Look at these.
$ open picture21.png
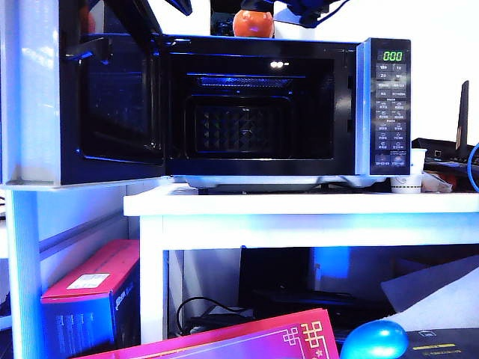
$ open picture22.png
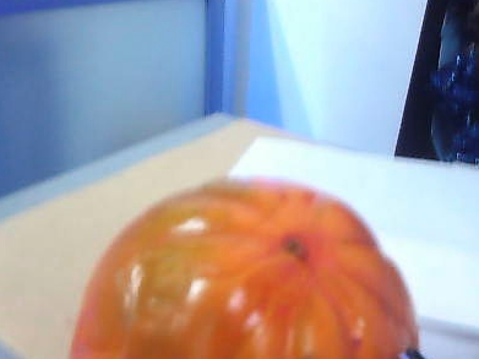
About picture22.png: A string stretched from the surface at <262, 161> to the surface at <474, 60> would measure 27 cm.
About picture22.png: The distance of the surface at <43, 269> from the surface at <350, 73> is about 55 cm.
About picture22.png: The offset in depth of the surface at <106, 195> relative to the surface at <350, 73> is -42 cm.
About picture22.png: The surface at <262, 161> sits 32 cm from the camera.
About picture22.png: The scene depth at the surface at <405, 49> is 64 cm.
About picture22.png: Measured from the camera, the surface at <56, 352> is 18 cm away.
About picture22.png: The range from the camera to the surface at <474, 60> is 48 cm.
